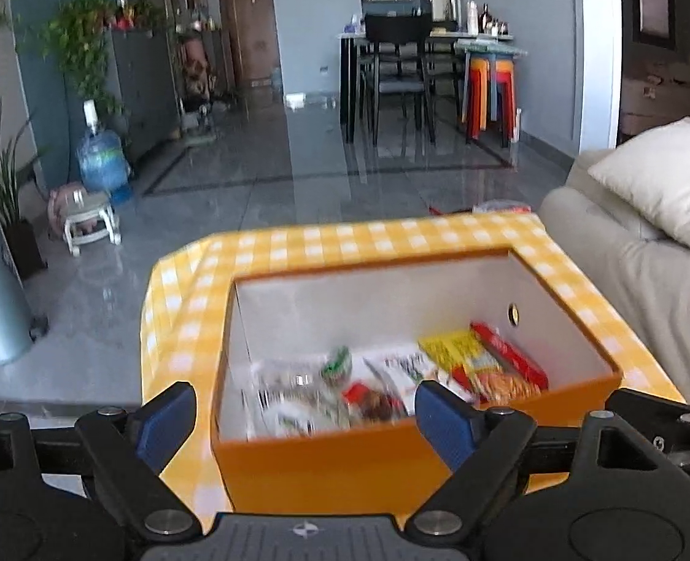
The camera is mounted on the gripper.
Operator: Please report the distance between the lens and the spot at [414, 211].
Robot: I'd say 1.928 m.
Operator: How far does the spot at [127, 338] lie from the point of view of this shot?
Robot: Estimated at 1.189 m.
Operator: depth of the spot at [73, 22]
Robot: It's 1.888 m away.
